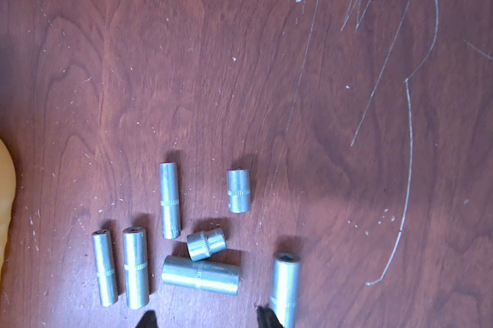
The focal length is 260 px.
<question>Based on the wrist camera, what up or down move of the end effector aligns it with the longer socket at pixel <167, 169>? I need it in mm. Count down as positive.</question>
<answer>-21</answer>
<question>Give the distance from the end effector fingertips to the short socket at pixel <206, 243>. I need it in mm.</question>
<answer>63</answer>
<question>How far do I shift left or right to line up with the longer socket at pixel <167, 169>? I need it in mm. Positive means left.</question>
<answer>+29</answer>
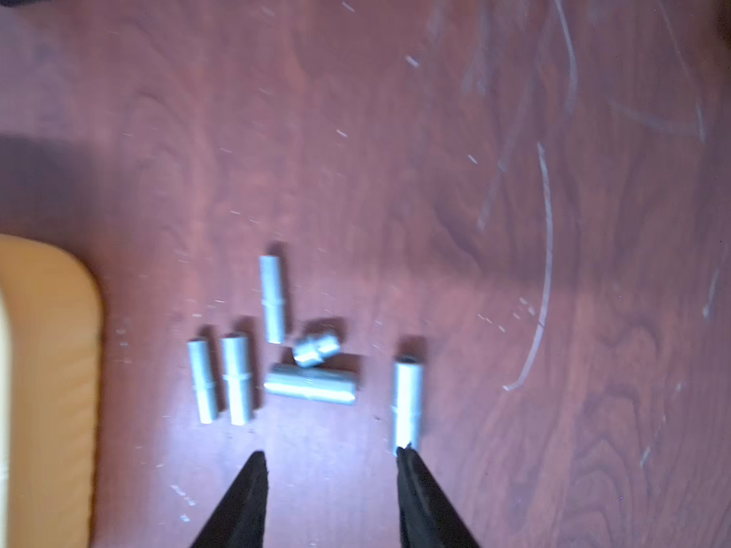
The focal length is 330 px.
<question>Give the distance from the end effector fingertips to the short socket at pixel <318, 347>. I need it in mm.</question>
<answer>78</answer>
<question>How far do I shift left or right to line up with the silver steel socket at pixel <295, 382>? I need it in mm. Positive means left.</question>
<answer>+24</answer>
